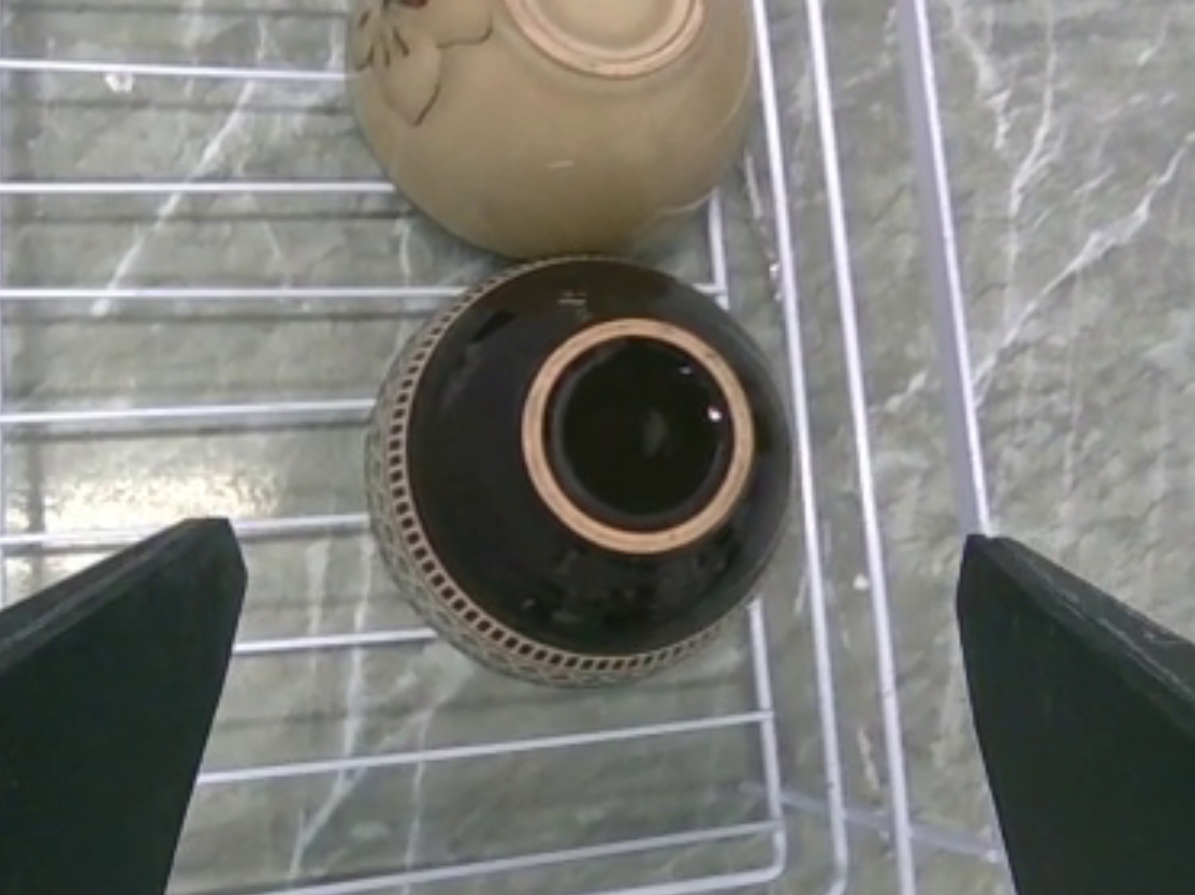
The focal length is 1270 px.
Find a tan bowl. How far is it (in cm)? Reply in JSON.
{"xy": [555, 62], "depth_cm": 29.4}
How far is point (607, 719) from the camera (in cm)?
35.4
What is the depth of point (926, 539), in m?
0.388
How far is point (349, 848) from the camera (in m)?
0.331
